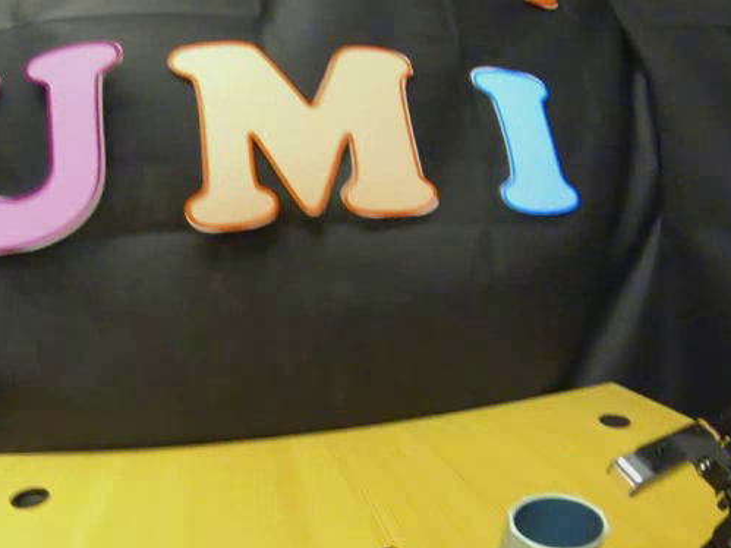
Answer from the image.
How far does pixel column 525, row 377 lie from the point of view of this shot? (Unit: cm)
75.8 cm

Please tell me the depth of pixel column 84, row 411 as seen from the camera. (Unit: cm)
52.4 cm

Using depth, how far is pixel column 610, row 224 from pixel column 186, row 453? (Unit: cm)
83.6 cm

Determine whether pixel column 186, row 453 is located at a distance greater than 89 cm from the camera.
No

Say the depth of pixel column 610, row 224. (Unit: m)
0.792 m

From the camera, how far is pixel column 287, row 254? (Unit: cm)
60.1 cm

